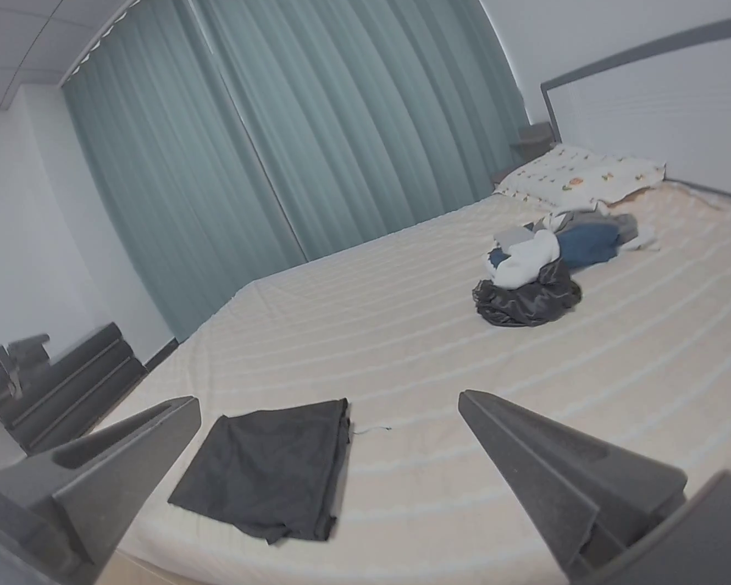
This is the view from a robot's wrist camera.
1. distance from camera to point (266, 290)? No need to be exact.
about 144 centimetres
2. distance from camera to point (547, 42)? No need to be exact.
about 92 centimetres
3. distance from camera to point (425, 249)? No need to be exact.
about 111 centimetres
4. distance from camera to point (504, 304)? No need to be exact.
about 56 centimetres
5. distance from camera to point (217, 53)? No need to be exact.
about 133 centimetres
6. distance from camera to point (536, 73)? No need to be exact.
about 116 centimetres
